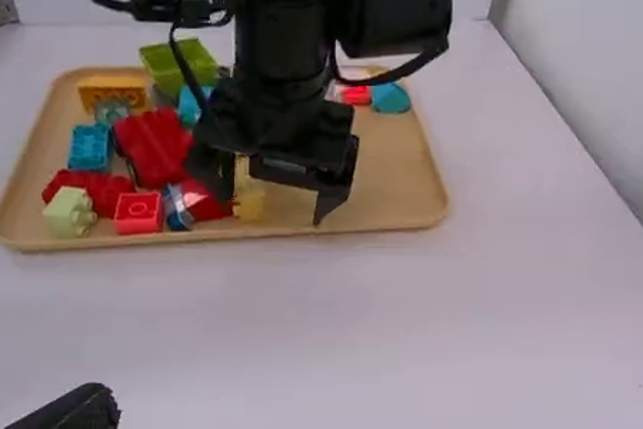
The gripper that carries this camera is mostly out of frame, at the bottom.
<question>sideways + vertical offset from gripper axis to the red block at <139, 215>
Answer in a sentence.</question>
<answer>Aligning the claw with the red block at <139, 215> in the tool frame takes 19.6 cm left and 12.7 cm down.</answer>
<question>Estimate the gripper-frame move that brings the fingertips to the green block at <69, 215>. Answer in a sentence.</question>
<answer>Go 24.2 cm left, 11.8 cm down and 30.8 cm forward.</answer>
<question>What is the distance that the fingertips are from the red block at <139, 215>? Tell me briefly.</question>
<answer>Roughly 40.0 cm.</answer>
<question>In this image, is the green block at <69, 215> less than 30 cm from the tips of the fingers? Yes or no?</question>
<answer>no</answer>
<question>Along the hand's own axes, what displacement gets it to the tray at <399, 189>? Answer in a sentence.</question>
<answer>The hand-frame displacement from the fingertips to the tray at <399, 189> is 1.3 cm right, 14.4 cm down and 41.4 cm forward.</answer>
